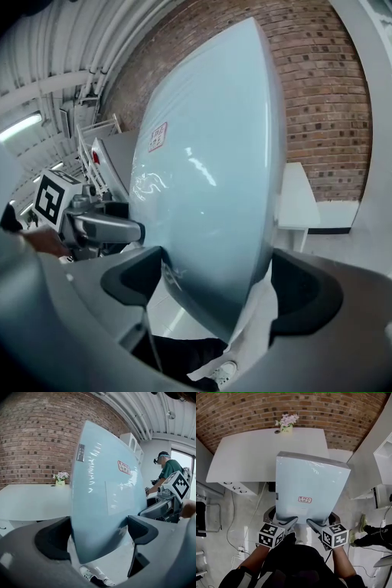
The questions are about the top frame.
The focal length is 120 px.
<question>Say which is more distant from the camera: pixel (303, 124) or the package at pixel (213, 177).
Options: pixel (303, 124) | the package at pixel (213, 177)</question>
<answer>pixel (303, 124)</answer>
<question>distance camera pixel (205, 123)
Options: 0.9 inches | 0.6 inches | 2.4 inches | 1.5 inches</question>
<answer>2.4 inches</answer>
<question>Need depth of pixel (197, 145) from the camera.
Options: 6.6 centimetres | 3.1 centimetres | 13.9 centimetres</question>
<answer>6.6 centimetres</answer>
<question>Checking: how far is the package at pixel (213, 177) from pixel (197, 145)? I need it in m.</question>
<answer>0.024 metres.</answer>
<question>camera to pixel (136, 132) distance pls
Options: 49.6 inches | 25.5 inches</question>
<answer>49.6 inches</answer>
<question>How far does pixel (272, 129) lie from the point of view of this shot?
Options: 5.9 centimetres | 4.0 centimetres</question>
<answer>4.0 centimetres</answer>
